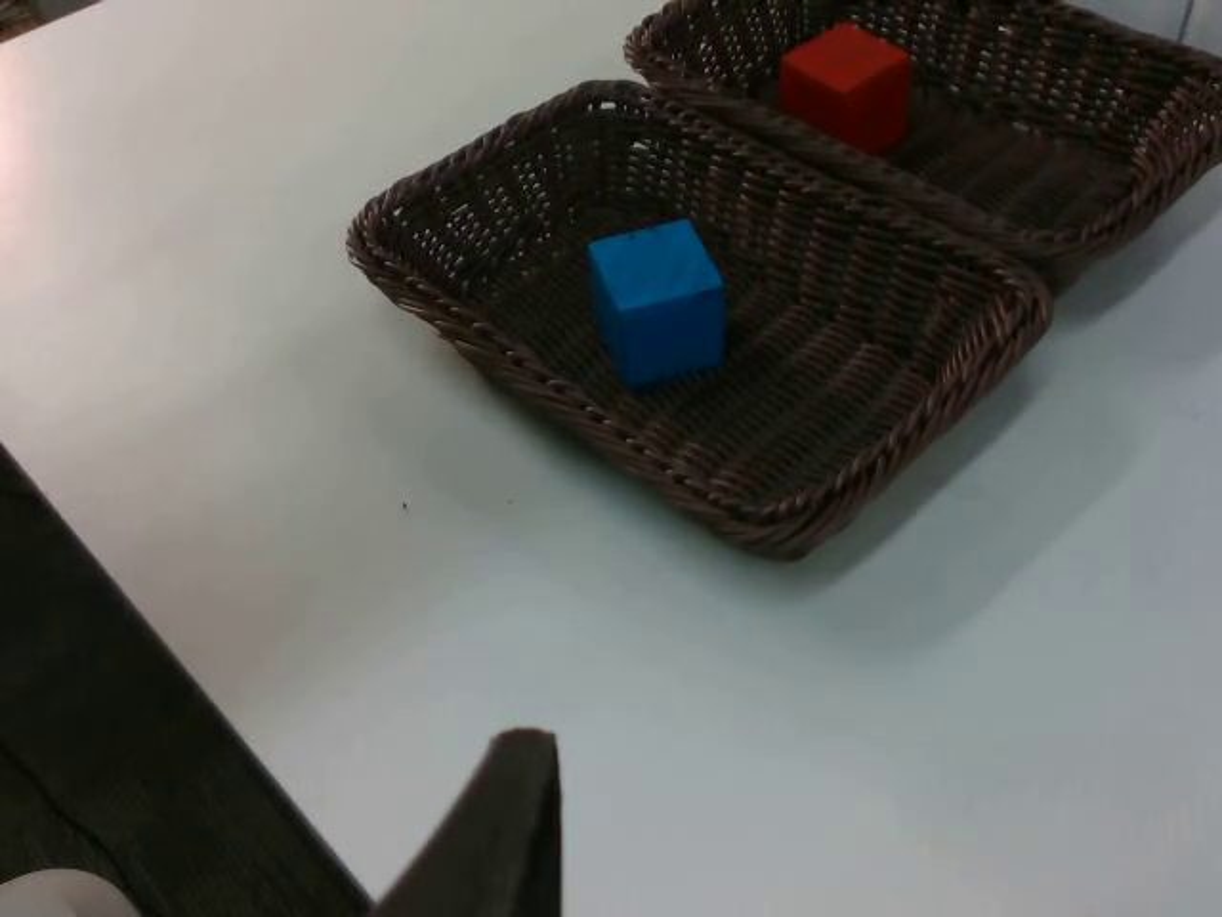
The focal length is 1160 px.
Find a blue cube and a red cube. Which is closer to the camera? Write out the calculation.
Blue cube: at (659, 298), depth ≈ 50.8 cm
Red cube: at (844, 81), depth ≈ 59.9 cm
Compare the depths: 50.8 < 59.9
Closer: blue cube
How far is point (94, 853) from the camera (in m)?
1.199
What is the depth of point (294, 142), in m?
0.724
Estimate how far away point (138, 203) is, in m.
0.693
